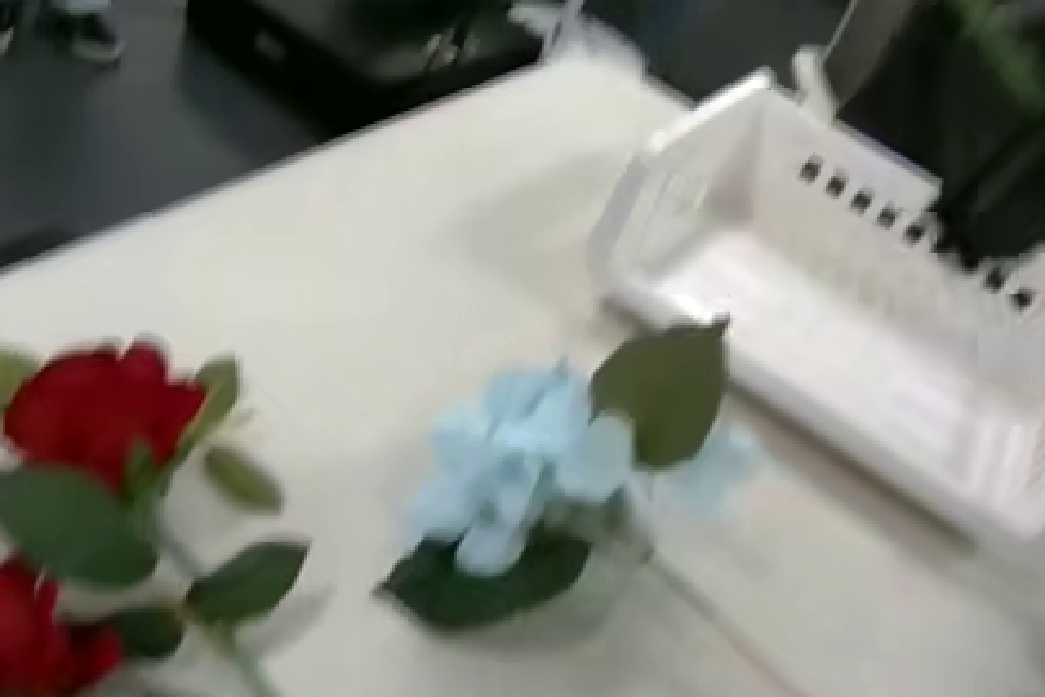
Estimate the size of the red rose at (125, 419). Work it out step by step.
Real size: about 6.5 cm
Opposite edges: (34, 374), (180, 447)
Size in the image = sqrt((180 - 34)^2 + (447 - 374)^2) = 163 px
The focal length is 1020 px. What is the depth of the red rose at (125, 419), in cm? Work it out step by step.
Depth = focal length * real size / size in the image = 1020 * 6.5 / 163 = 40.7 cm
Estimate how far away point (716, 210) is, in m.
0.861
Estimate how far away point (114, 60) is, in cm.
219.2
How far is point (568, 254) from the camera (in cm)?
75.4
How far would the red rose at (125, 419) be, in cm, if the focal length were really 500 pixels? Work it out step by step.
Depth = focal length * real size / size in the image = 500 * 6.5 / 163 = 19.9 cm
